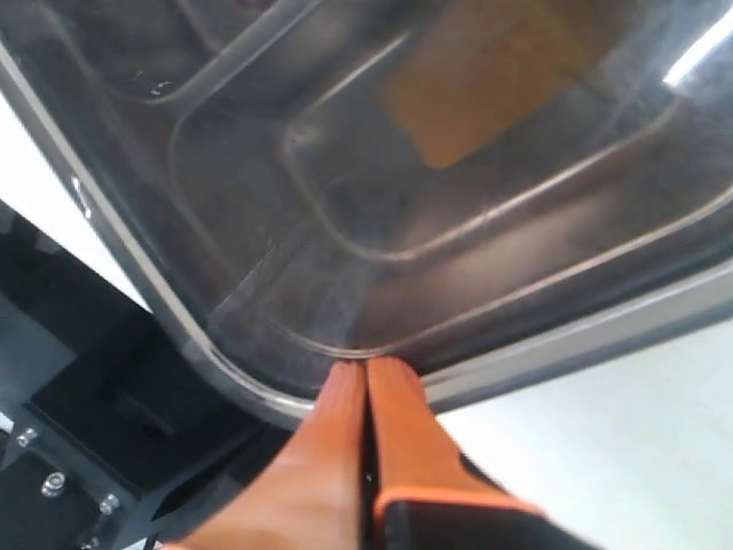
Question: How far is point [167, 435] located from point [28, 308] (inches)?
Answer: 7.5 in

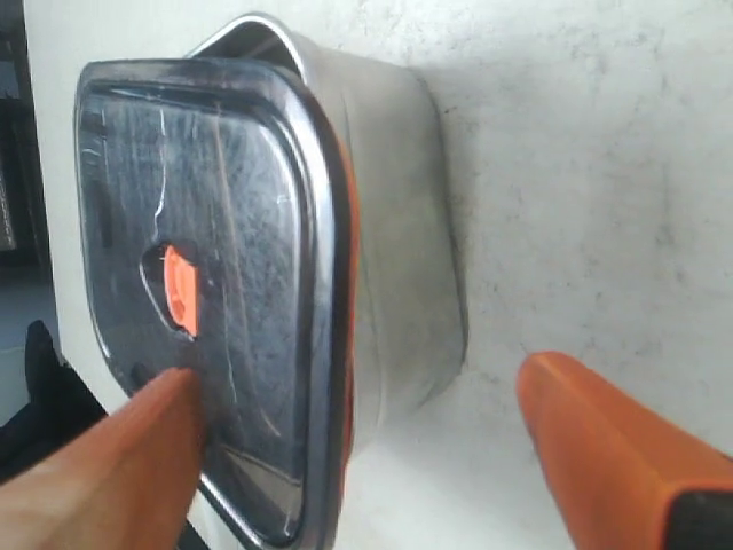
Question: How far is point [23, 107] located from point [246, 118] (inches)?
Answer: 54.7 in

